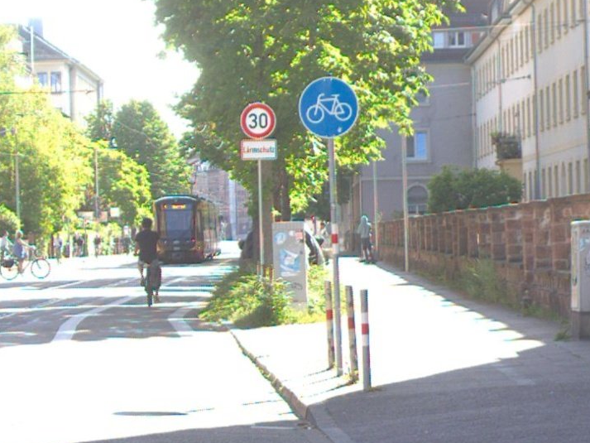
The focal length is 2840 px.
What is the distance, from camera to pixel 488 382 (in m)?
25.4

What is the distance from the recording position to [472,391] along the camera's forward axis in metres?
24.4

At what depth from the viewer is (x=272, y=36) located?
1889 inches

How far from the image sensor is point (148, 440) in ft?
69.8

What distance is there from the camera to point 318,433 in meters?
22.7

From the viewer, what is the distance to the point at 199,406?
25.7 m

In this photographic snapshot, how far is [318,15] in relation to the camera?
47.4 m

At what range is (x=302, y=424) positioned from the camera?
77.4 ft

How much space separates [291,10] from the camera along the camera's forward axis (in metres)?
48.0
